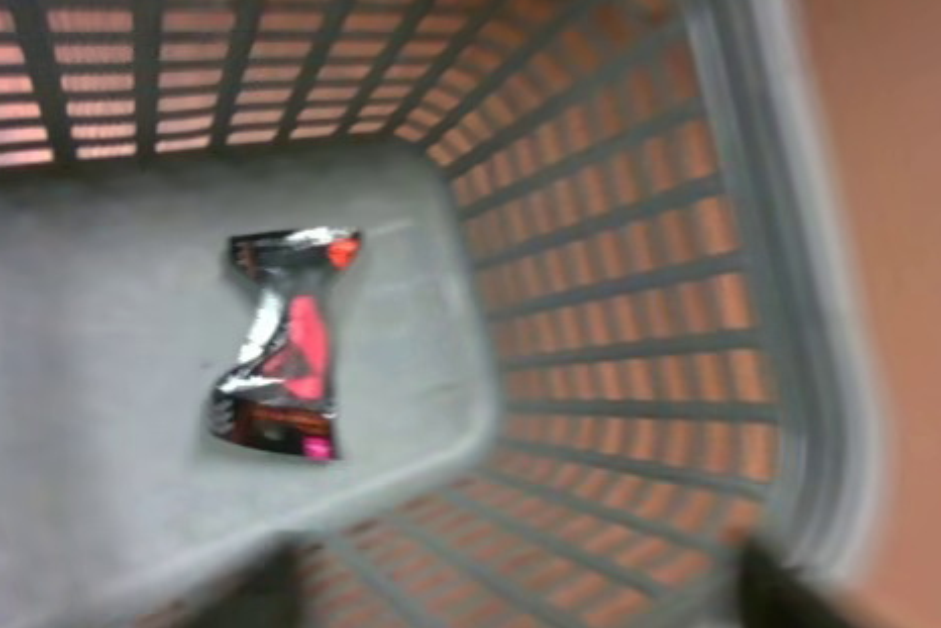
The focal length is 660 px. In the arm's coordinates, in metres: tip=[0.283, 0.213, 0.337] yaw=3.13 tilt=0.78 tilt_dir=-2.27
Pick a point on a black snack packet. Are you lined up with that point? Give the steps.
Black snack packet: pixel (273, 394)
Spot straight below the gripper: (215, 448)
Error right in the picture ≈ 0.028 m
Error up in the picture ≈ 0.030 m
Picture right, in the arm's axes = (cos(yaw), sin(yaw)) = (cos(3.13), sin(3.13)) = (-1.000, 0.012)
Picture up, in the arm's axes = (-sin(yaw), cos(yaw)) = (-0.012, -1.000)
Move = error right * picture right + error up * picture up = 0.028 * (-1.000, 0.012) + 0.030 * (-0.012, -1.000) = (-0.028, -0.030) m
Goal = tip + move = (0.283, 0.213) + (-0.028, -0.030) = (0.255, 0.183) m
Length of the move = sqrt((-0.028)^2 + (-0.030)^2) = 0.041 m
Lined up (within 0.02 m)? 0.041 >= 0.02, so no
